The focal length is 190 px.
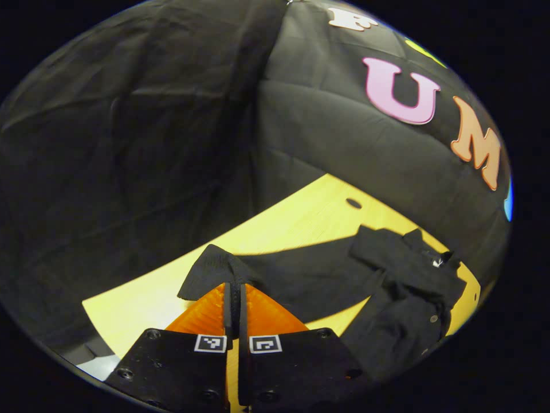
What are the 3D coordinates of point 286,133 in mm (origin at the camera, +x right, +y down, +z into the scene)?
(57, -335, 685)

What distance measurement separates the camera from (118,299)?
12.4 centimetres

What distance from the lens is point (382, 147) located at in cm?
51.6

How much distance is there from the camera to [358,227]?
0.379 metres

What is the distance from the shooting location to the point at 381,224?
42.3 centimetres

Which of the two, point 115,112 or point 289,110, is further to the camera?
point 289,110

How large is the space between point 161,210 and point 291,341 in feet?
1.732

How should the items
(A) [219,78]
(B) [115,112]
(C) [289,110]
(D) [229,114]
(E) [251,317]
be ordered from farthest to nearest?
(C) [289,110] → (D) [229,114] → (A) [219,78] → (B) [115,112] → (E) [251,317]

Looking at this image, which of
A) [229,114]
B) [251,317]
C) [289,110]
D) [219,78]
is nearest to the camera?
[251,317]

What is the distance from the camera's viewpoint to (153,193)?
0.407 meters

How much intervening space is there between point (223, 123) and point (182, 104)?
0.185m

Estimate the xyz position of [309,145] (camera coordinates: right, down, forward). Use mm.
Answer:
(140, -265, 661)

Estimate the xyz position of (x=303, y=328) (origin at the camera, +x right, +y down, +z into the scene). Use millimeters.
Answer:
(20, 75, 78)

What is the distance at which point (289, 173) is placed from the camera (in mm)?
756

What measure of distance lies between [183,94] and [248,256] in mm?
459

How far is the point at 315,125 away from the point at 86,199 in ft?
2.486

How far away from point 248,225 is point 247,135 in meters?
0.586

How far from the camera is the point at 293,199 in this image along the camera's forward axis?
41.2 centimetres

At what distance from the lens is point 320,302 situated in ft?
0.687

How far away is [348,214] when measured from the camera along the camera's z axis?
16.39 inches

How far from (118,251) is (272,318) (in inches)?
20.32

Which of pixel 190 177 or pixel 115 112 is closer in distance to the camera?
pixel 115 112

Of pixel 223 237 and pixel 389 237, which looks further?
pixel 389 237
